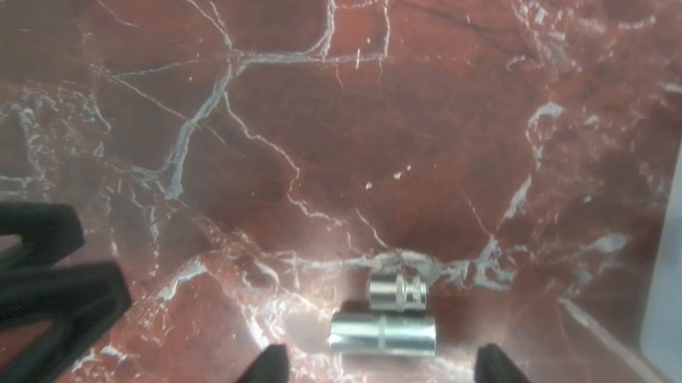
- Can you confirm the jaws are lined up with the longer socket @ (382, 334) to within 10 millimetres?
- no
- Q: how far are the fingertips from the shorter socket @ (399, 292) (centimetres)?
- About 4 centimetres.
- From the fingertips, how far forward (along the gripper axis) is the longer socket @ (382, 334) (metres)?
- 0.03 metres forward.
